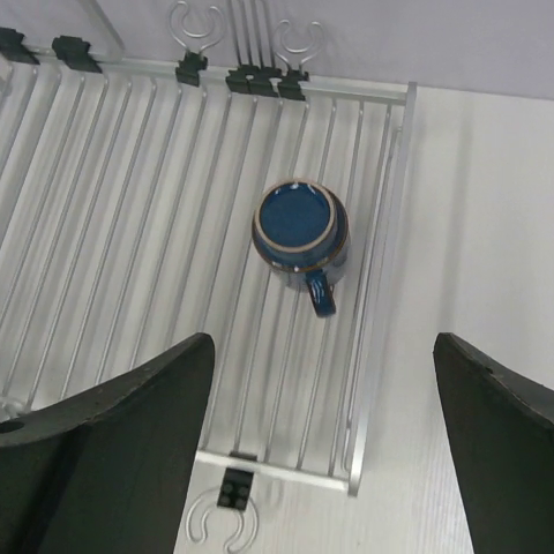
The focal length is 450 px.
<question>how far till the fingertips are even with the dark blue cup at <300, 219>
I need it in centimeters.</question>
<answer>13.0 cm</answer>
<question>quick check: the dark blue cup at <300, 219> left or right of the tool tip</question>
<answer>left</answer>
